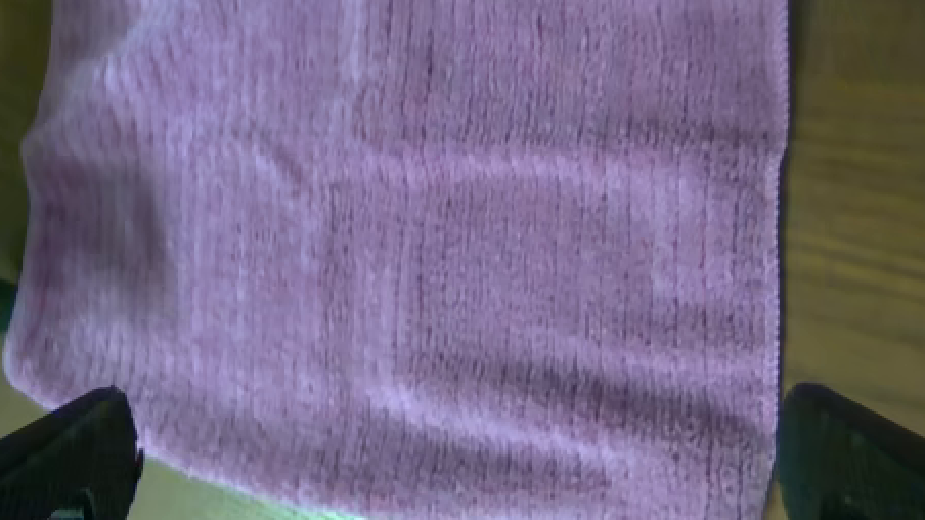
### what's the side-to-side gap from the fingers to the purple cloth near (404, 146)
Left by 0.6 inches.

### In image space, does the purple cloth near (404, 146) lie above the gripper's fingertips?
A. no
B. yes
B

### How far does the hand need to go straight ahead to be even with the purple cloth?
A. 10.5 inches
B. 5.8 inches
B

